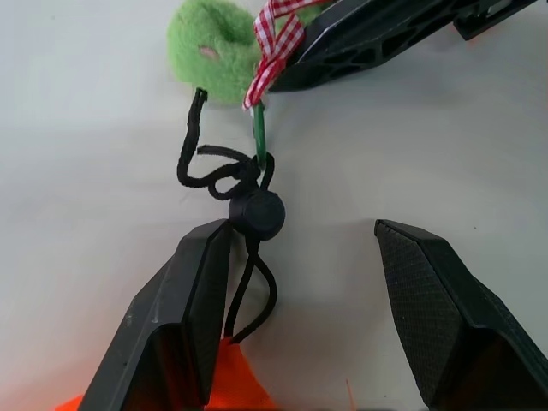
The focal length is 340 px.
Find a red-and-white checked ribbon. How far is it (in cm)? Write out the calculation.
Pixel: (276, 49)
Edge pixels: (255, 34), (288, 56)
Size in pixels = sqrt((288 - 255)^2 + (56 - 34)^2) = 40 px
Actual size ≈ 1.2 cm
Depth = focal length * actual size / size in pixels = 340 * 1.2 / 40 = 10.2 cm
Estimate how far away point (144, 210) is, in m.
0.102
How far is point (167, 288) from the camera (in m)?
0.067
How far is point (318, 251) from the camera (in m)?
0.102
